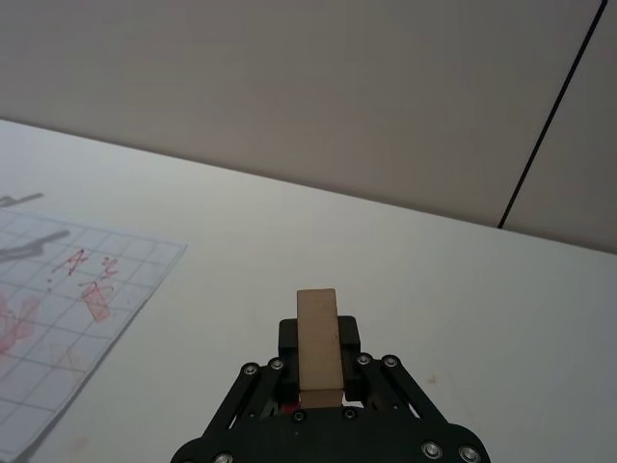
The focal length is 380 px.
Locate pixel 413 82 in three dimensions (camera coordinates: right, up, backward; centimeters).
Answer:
(11.1, 16.2, -40.9)

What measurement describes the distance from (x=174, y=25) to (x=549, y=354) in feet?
1.641

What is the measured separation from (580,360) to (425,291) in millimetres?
132

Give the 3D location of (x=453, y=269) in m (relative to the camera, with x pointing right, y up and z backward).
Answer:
(0.144, -0.038, -0.379)

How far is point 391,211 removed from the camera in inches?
17.81

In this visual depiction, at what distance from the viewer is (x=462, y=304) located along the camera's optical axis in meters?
0.342

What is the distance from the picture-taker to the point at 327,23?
0.394 meters

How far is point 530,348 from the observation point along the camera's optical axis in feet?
1.017

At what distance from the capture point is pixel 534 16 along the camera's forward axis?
1.164ft

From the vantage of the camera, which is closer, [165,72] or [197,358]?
[197,358]

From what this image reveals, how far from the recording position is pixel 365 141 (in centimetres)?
45.8

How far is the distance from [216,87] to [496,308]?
39.3cm

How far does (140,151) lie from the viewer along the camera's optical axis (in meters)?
0.509

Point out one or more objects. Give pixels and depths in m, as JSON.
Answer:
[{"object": "stamp", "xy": [317, 333], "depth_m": 0.154}]

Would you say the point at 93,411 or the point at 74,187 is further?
the point at 74,187

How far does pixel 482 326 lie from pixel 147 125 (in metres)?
0.469

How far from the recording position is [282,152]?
19.25 inches

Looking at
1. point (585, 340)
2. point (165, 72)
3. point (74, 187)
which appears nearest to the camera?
point (585, 340)
